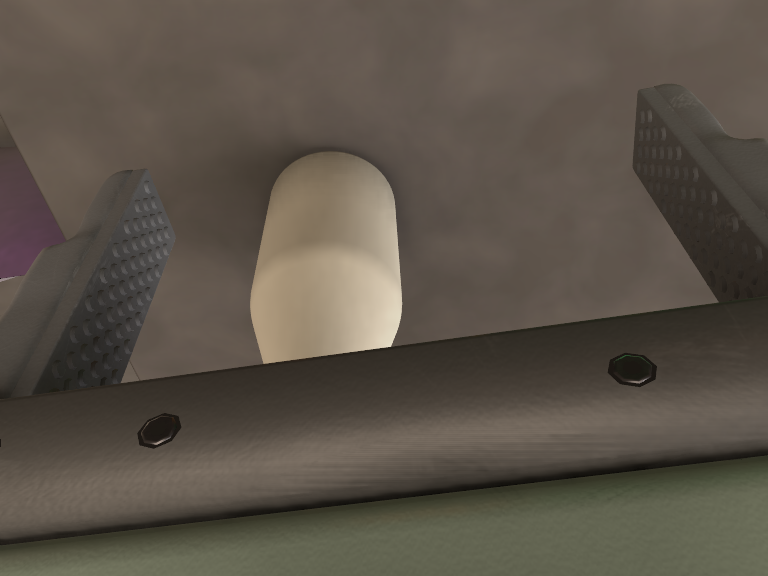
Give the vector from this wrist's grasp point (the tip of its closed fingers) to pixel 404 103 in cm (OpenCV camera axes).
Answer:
(0.7, -4.8, 12.3)

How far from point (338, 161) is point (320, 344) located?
3.95 inches

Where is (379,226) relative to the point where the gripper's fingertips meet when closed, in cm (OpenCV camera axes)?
(-0.4, 0.5, 10.1)

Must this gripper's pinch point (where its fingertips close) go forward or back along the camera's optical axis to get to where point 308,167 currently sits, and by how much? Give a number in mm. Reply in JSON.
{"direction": "forward", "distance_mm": 123}

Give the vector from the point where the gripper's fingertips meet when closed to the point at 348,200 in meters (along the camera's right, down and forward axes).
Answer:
(-0.015, -0.005, 0.102)

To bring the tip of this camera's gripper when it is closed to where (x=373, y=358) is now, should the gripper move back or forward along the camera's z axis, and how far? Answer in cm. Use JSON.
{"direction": "back", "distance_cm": 8.3}

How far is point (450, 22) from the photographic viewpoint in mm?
265

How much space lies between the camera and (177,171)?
0.301m

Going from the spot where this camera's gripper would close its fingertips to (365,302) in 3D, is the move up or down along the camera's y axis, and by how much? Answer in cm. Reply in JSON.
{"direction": "down", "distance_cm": 3.3}

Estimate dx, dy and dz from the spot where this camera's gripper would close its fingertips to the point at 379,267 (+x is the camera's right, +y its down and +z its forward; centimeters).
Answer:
(-0.3, 2.1, 8.0)

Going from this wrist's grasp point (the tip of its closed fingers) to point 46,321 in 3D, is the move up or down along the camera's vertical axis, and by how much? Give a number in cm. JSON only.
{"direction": "down", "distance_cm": 3.4}

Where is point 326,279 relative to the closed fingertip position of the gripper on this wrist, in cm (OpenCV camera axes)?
(-2.1, 2.5, 6.7)

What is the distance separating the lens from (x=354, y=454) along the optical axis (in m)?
0.068

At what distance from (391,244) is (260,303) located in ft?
0.187

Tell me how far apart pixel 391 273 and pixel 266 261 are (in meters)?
0.045

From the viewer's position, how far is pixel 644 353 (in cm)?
7.2

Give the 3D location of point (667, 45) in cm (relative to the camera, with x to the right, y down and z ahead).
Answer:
(11.2, -9.6, 27.3)

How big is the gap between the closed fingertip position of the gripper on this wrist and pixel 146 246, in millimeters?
58

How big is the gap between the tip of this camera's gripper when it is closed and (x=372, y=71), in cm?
12.9

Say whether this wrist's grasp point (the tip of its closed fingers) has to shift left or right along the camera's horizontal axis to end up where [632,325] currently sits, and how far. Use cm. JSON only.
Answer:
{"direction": "right", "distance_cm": 2.5}
